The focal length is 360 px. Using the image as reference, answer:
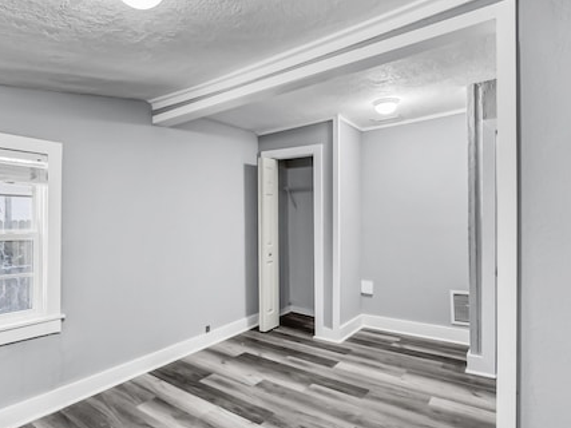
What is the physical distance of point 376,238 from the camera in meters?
4.68

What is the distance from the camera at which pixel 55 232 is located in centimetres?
250

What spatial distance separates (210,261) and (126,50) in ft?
7.98

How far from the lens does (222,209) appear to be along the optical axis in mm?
4127

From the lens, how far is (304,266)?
17.4 feet

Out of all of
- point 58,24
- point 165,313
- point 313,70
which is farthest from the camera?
point 165,313

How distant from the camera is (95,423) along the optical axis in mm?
2329

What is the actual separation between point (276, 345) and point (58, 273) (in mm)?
2383

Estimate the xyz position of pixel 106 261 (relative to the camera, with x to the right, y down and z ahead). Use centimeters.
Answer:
(-152, 40, 287)

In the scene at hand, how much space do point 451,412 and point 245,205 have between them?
9.40ft

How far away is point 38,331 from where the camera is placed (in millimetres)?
2394

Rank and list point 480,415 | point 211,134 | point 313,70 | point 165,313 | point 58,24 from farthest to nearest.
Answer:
1. point 211,134
2. point 165,313
3. point 480,415
4. point 313,70
5. point 58,24

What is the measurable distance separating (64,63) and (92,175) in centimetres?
95

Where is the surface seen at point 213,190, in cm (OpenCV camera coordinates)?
(-83, -26, 399)

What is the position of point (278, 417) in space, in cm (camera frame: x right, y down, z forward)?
(-6, 145, 255)

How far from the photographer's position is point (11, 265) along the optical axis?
2359mm

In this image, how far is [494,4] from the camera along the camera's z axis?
5.79 ft

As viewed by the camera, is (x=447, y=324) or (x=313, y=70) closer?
(x=313, y=70)

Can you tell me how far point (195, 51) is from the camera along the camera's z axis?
216 cm

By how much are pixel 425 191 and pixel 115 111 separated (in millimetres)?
3420

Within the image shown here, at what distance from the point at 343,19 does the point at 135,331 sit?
288cm

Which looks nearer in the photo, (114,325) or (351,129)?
(114,325)

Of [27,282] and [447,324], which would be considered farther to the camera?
[447,324]
